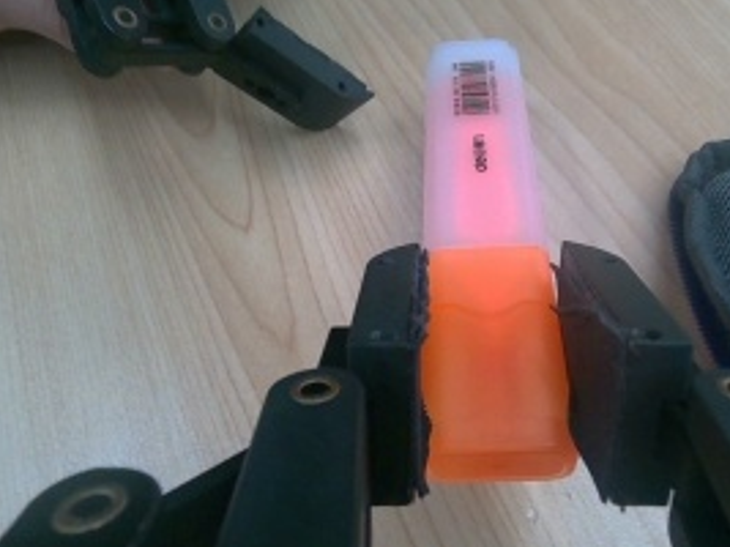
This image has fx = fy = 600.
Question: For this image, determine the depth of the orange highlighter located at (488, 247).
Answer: 10.3 cm.

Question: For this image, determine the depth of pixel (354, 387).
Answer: 7.2 cm.

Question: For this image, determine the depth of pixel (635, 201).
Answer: 16.3 cm.

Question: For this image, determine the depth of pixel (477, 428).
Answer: 8.6 cm.

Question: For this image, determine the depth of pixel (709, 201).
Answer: 14.3 cm.

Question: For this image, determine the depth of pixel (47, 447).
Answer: 15.8 cm.

